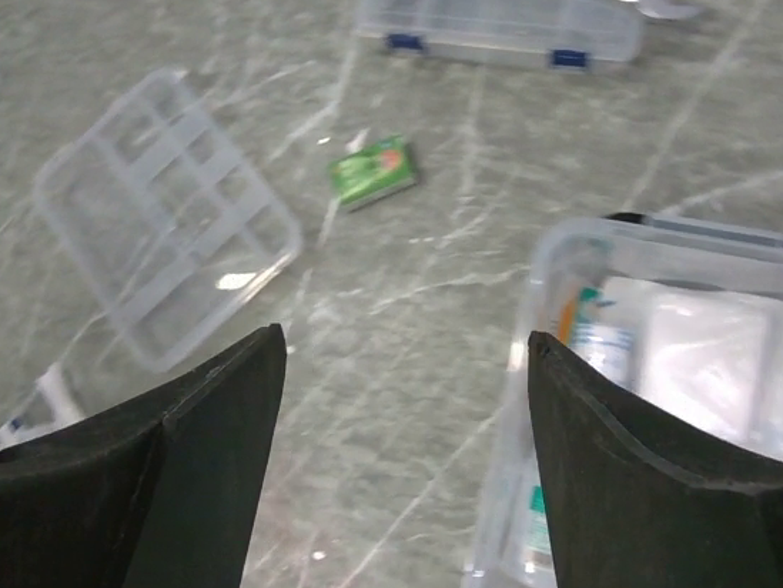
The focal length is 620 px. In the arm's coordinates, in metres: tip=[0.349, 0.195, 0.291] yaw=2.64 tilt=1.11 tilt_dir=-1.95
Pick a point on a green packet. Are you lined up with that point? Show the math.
Green packet: pixel (375, 173)
Where the gripper would land if lowered vertically: (518, 384)
Error right in the image ~ -0.095 m
Error up in the image ~ 0.151 m
Image right, in the arm's axes = (cos(yaw), sin(yaw)) = (cos(2.64), sin(2.64)) = (-0.877, 0.481)
Image up, in the arm's axes = (-sin(yaw), cos(yaw)) = (-0.481, -0.877)
Move = error right * image right + error up * image up = -0.095 * (-0.877, 0.481) + 0.151 * (-0.481, -0.877) = (0.011, -0.178) m
New position = tip + move = (0.349, 0.195) + (0.011, -0.178) = (0.360, 0.017) m
Length of the move = sqrt(0.011**2 + (-0.178)**2) = 0.178 m
Lined up (within 0.02 m)? 0.178 >= 0.02, so no
